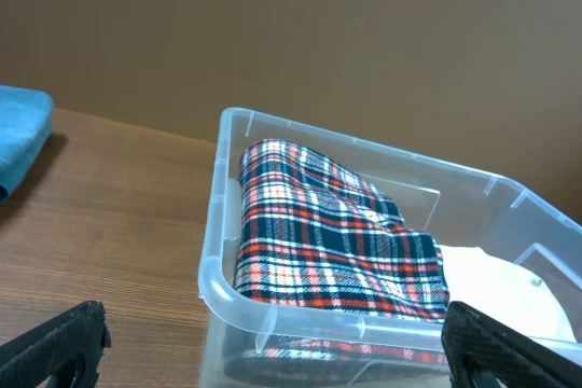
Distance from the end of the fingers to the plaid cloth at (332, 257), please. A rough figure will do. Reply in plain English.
Measured at the fingertips, my distance to the plaid cloth at (332, 257) is 156 millimetres.
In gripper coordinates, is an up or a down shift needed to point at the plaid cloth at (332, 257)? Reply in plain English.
In the end effector's frame, pointing straight at the plaid cloth at (332, 257) requires the gripper to move down.
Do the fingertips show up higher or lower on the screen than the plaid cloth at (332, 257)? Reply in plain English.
In the picture, the fingertips appear lower than the plaid cloth at (332, 257).
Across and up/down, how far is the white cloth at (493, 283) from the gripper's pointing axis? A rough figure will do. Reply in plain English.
The alignment correction needed for the white cloth at (493, 283) in the end effector's frame is 216 millimetres right and 162 millimetres down.
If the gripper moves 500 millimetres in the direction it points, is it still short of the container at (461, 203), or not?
no
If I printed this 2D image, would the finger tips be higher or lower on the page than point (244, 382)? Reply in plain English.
The finger tips are higher in the 2D image.
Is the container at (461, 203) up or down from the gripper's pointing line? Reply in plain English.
In the gripper frame, pointing straight at the container at (461, 203) requires the gripper to move down.
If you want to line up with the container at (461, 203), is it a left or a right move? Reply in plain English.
In this image, the container at (461, 203) sits on the gripper's right.
